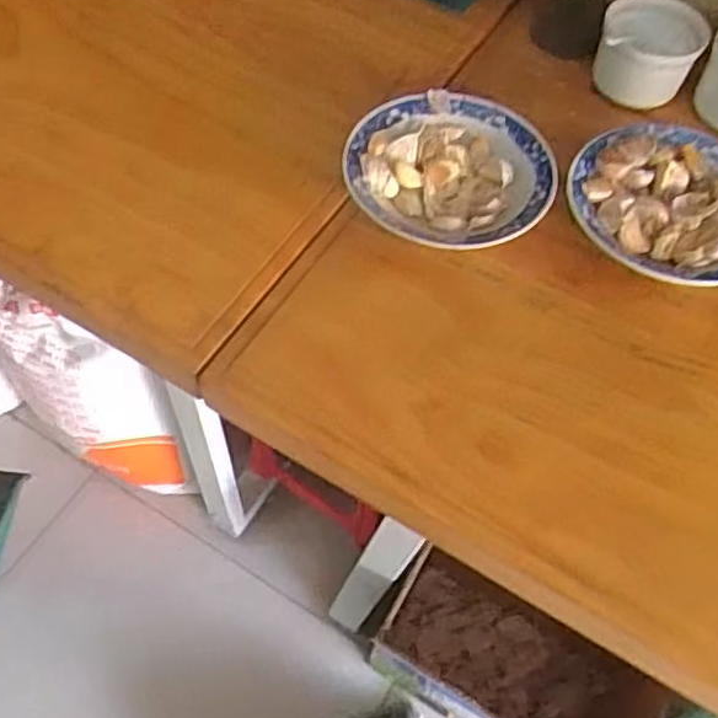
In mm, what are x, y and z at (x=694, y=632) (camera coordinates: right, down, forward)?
(209, 170, 472)

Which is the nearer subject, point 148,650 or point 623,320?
point 623,320

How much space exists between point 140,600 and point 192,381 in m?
0.736

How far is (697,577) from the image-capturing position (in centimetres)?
48.7

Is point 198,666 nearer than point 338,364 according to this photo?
No

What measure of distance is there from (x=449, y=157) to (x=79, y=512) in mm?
879

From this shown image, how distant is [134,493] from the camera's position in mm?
1216

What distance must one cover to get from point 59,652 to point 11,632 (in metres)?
0.078

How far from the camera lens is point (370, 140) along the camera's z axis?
24.60 inches

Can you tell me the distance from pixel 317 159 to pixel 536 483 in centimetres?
33.9

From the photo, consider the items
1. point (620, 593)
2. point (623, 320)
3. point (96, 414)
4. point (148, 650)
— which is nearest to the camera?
point (620, 593)

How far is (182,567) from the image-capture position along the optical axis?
47.13 inches

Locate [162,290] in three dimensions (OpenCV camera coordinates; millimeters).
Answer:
(-152, -53, 582)

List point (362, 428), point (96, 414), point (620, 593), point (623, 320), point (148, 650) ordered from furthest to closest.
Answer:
point (148, 650) → point (96, 414) → point (623, 320) → point (362, 428) → point (620, 593)

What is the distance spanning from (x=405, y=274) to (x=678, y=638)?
32.1 centimetres

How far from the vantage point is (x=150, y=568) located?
1193 millimetres

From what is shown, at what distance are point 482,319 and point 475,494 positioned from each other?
0.145 metres

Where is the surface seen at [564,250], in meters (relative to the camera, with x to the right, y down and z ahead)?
(0.171, -0.091, 0.626)

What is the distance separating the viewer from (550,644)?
1112 mm

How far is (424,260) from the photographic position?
61.3 centimetres

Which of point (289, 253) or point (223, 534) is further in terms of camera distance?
point (223, 534)

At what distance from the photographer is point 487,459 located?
1.735 ft

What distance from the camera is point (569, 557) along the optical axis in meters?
0.497
